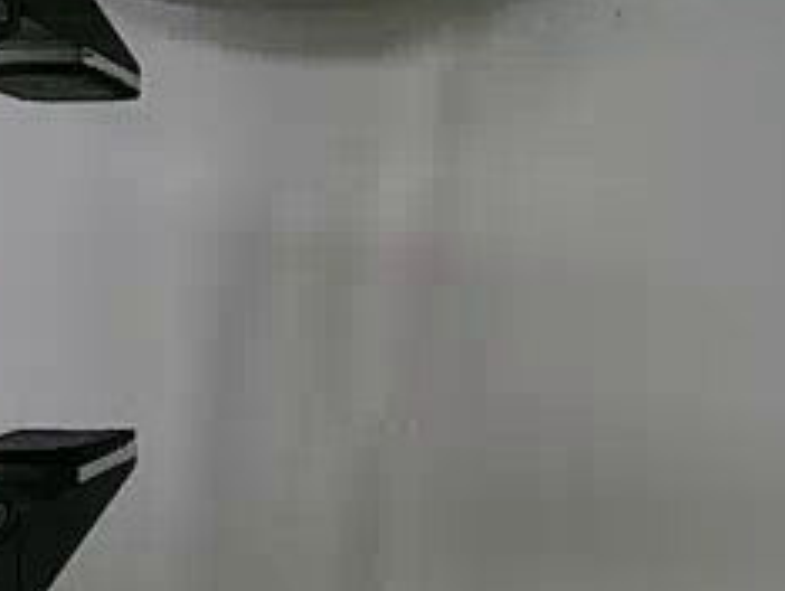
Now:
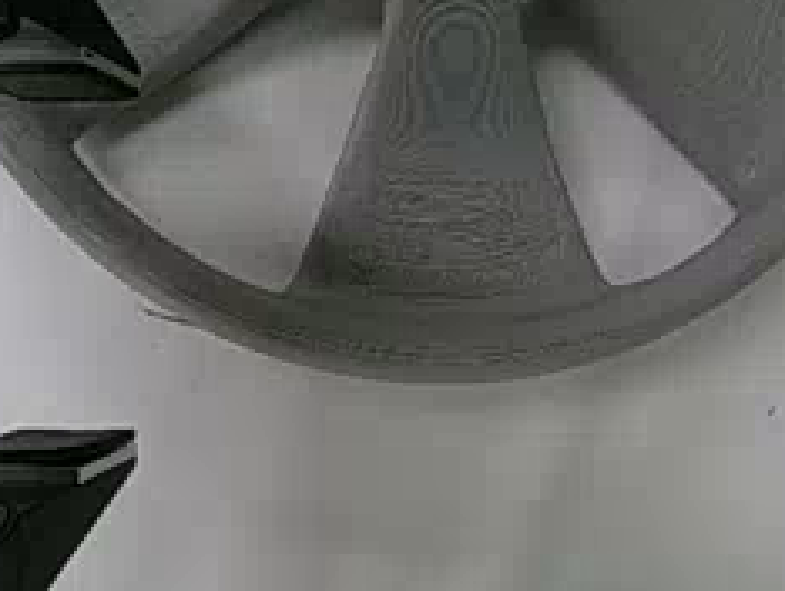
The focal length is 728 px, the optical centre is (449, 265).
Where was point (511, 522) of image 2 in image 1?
[422, 140]
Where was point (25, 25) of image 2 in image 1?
on the gripper
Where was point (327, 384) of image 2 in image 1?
[237, 50]
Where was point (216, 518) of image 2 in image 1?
[166, 181]
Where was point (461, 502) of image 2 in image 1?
[376, 130]
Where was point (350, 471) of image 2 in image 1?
[275, 121]
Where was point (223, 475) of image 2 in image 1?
[163, 143]
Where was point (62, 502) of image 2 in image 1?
on the gripper
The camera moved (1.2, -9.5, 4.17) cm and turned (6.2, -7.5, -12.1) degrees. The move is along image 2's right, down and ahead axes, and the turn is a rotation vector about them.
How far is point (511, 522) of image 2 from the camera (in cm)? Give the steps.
Same point in image 1: (422, 140)
Lens distortion: small
Without the rotation = (422, 140) rotated by (-6.2, 7.5, 12.1) degrees = (535, 226)
Shift in y = 226 − 522 = -296 px
Pixels from centre = 226 − 265 = -39 px
Depth = (focal length × move down − pixels from centre × move ahead) ÷ shift = (728 × (-9.5) − (-39) × 4.17) ÷ (-296) = (-6916 − (-162.63)) ÷ (-296) = -6753.37 ÷ (-296) = 22.8 cm
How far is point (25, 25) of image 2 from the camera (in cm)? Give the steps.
Same point in image 1: it moves with the camera, so can't triangulate
Estimated depth ≈ 11.5 cm
